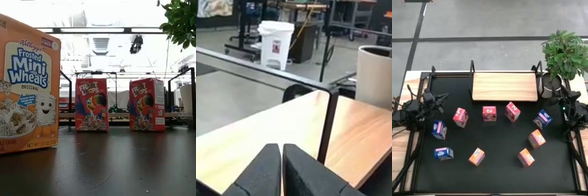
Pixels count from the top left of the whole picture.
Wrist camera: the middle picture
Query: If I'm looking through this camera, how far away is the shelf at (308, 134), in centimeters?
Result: ~46 centimeters
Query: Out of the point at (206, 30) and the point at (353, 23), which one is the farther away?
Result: The point at (206, 30)
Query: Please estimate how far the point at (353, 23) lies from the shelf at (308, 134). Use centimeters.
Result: ~461 centimeters
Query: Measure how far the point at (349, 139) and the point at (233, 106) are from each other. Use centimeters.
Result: ~250 centimeters
